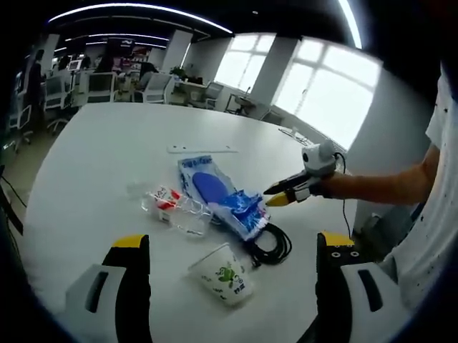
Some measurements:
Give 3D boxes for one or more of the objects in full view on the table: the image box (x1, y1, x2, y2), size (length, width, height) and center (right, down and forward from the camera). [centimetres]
white paper cup: [189, 243, 253, 306]; [8.0, 5.6, 6.3]; [-1.3, 15.6, 17.0] cm
clear plastic bottle: [127, 183, 213, 237]; [16.9, 4.0, 5.5]; [-11.5, 6.6, 24.6] cm

